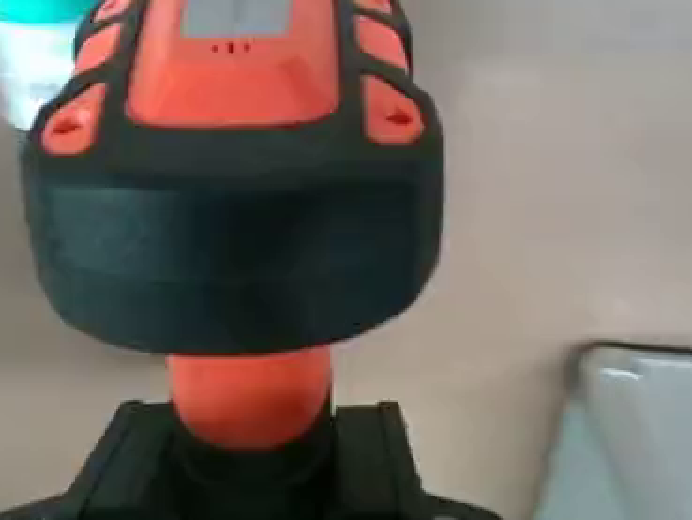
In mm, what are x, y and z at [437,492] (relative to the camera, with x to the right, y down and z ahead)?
(48, 124, 400)

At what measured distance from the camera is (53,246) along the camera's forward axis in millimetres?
86

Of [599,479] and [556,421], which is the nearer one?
[599,479]

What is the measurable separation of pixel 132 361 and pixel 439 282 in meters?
0.156

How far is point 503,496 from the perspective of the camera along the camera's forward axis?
1.309 feet

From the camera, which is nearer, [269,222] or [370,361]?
[269,222]

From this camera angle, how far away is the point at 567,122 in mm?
279

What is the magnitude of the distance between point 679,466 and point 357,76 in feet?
0.768

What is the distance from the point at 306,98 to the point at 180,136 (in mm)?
18

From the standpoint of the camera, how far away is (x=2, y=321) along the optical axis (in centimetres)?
34.7

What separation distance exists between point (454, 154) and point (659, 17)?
0.087 meters

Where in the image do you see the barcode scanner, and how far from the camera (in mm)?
(242, 137), 88 mm

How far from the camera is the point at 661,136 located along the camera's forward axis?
11.06 inches

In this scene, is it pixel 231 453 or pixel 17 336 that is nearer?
pixel 231 453

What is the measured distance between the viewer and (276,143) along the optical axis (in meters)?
0.087

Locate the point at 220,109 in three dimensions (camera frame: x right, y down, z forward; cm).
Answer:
(-1.6, -2.0, 9.3)

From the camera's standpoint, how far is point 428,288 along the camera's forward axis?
32.6 cm

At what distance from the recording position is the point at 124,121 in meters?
0.091
